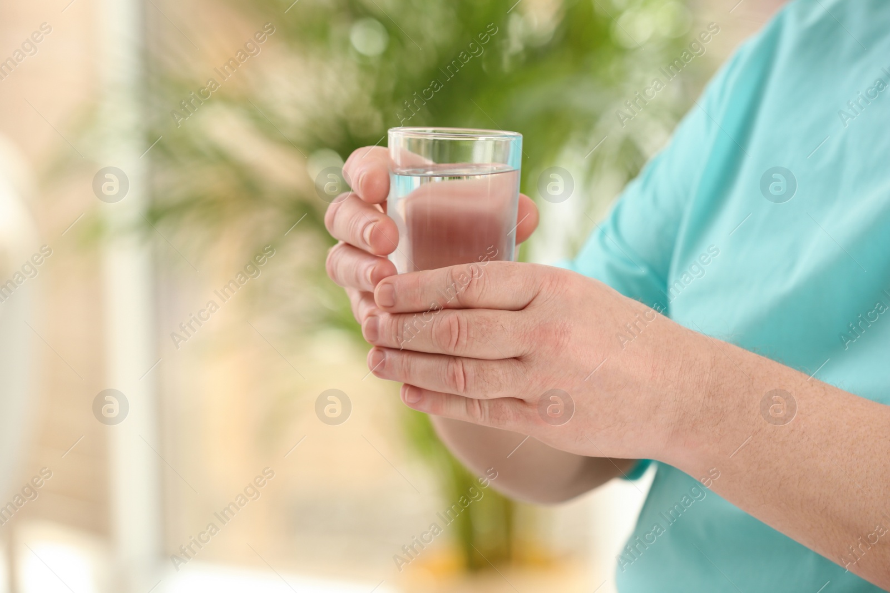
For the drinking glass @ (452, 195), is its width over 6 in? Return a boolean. false
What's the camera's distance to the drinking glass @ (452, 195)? The drinking glass @ (452, 195) has a depth from the camera of 502 mm.
